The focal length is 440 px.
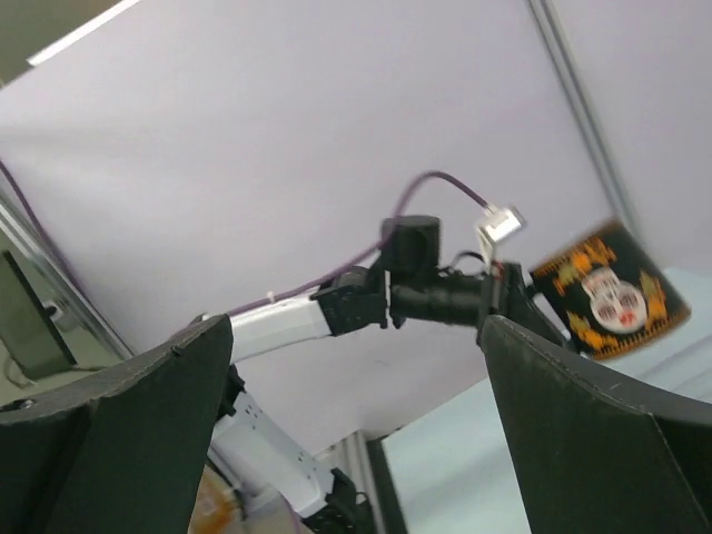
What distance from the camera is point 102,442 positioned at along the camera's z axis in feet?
0.246

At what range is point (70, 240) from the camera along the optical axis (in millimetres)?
813

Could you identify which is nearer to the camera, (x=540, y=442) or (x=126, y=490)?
(x=126, y=490)

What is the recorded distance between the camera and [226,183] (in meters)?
0.818

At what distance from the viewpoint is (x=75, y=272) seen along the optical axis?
827 millimetres

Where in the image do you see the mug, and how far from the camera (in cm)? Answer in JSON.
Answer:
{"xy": [601, 292], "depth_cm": 40.6}

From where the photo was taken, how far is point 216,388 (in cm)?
13.2

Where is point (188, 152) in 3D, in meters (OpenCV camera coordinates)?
(-0.318, -0.216, 0.798)

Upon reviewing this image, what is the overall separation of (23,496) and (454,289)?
0.445 m

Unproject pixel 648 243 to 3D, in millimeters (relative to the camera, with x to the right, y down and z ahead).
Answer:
(611, -58, 917)

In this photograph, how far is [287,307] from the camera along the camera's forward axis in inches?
20.17

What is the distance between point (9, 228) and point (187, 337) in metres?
0.888

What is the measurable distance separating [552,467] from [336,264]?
0.790 m

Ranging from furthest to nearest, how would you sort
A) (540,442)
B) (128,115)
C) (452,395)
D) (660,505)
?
(452,395), (128,115), (540,442), (660,505)

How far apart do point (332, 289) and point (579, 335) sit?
0.261m

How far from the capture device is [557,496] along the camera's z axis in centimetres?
9.4

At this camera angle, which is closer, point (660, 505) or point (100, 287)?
point (660, 505)

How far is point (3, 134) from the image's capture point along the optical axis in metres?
0.758
